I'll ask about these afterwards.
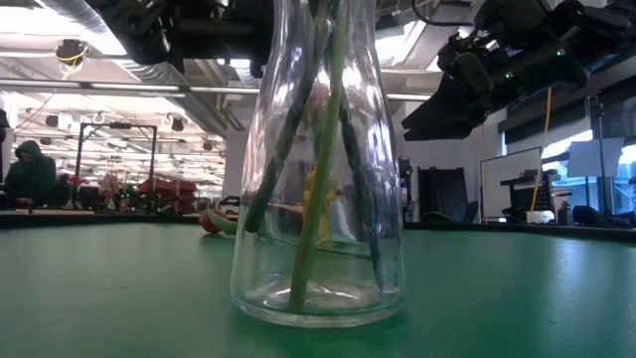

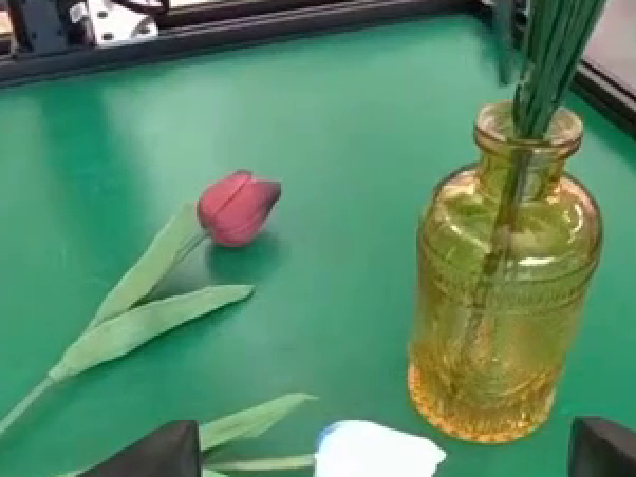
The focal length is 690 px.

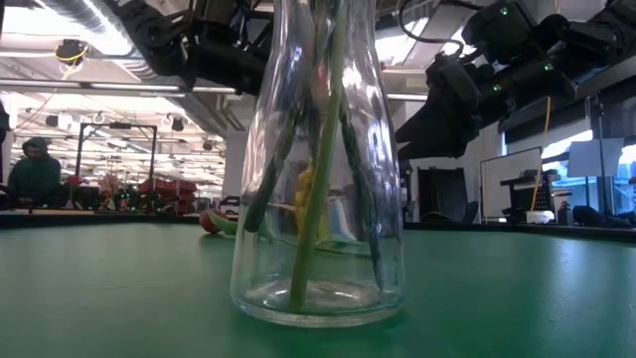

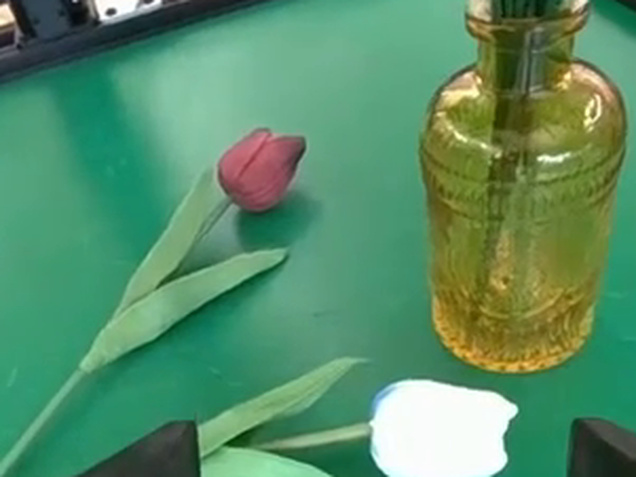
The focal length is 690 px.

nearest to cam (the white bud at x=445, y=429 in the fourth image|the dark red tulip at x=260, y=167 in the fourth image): white bud
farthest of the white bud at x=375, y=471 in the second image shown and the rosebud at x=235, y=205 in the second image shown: rosebud
